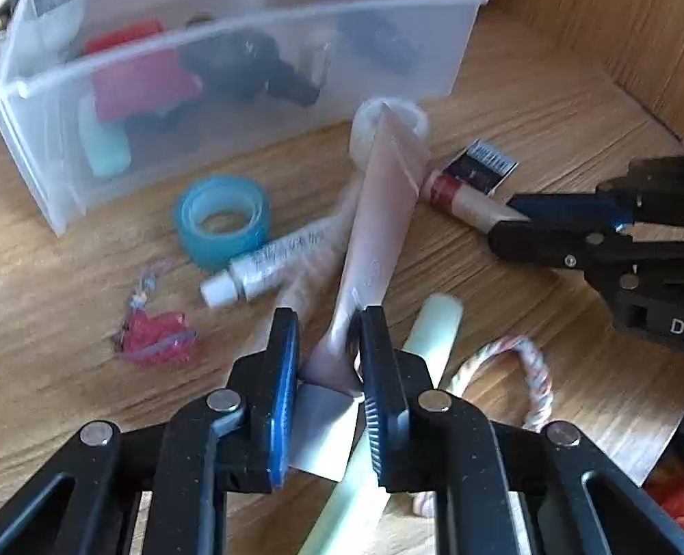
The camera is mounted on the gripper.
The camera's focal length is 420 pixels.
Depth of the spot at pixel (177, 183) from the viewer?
7.4 in
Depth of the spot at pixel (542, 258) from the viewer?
6.0 in
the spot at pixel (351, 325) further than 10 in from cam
no
